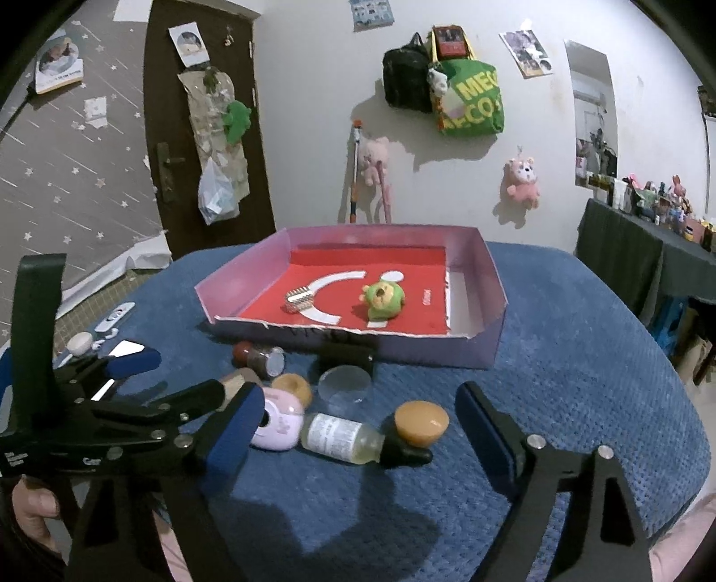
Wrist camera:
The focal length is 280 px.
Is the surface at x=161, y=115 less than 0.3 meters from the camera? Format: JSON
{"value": false}
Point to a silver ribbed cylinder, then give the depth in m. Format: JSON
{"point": [299, 300], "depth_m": 0.33}
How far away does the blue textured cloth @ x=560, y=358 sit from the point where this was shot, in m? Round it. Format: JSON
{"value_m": 0.22}
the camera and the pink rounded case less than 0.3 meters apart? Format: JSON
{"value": true}
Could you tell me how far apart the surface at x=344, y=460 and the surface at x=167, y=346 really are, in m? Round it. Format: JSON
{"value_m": 0.29}
